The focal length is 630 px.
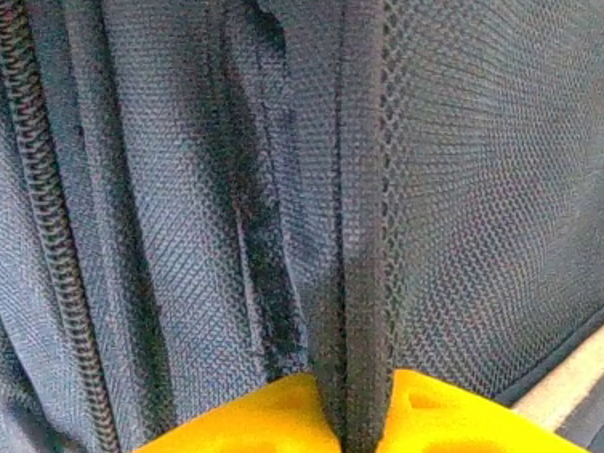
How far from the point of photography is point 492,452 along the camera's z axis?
2.72 inches

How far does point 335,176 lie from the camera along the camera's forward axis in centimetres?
7.5

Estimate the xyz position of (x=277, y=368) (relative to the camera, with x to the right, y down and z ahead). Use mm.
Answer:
(-4, 22, 102)

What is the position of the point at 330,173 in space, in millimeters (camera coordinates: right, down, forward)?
(4, -6, 75)

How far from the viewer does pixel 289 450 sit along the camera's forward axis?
2.82 inches

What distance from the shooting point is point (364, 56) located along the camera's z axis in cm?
7.5

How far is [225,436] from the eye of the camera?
74mm

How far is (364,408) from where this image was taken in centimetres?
7.7

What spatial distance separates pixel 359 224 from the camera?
75mm

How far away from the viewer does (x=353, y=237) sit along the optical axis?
74 mm

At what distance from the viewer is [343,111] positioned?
0.07 metres
